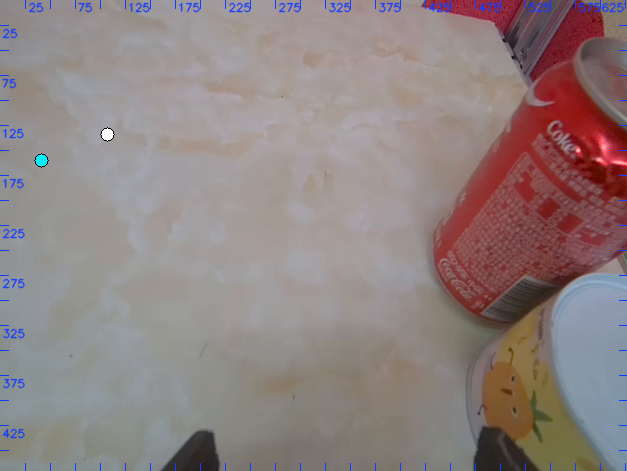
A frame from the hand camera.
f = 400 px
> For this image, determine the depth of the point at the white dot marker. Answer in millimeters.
228
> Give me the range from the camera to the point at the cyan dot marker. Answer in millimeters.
210
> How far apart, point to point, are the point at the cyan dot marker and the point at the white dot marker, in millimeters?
34
